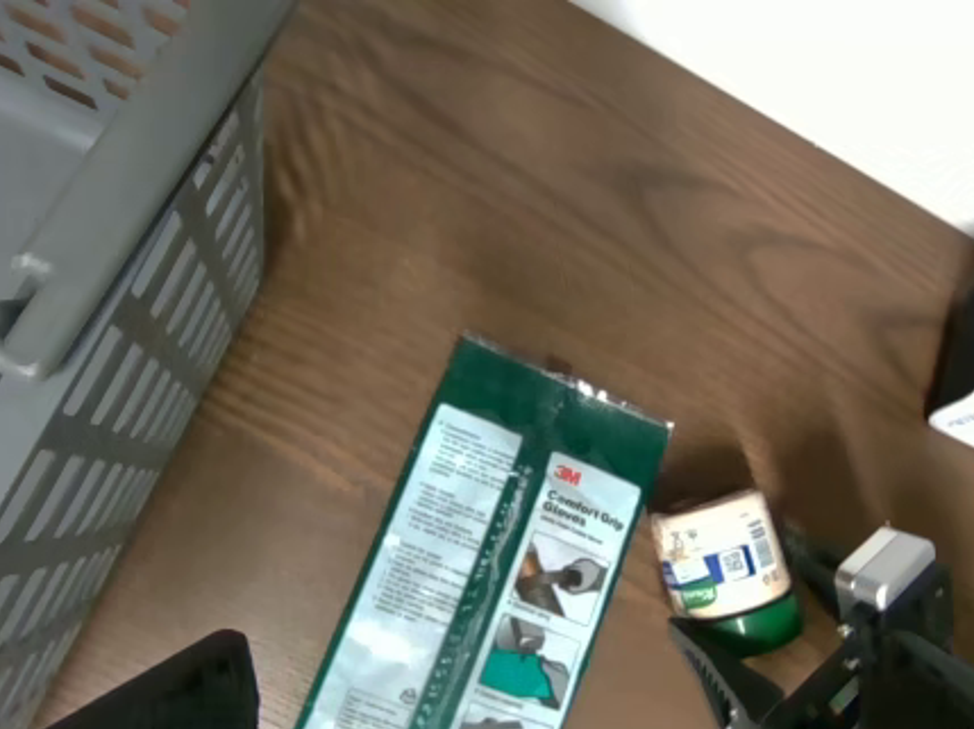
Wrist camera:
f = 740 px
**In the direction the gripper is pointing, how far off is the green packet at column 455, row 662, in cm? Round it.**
22 cm

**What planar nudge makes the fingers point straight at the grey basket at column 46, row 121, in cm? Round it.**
26 cm left and 4 cm up

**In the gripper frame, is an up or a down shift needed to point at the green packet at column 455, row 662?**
down

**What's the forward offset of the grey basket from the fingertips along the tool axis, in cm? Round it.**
33 cm

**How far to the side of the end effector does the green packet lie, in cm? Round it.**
6 cm left

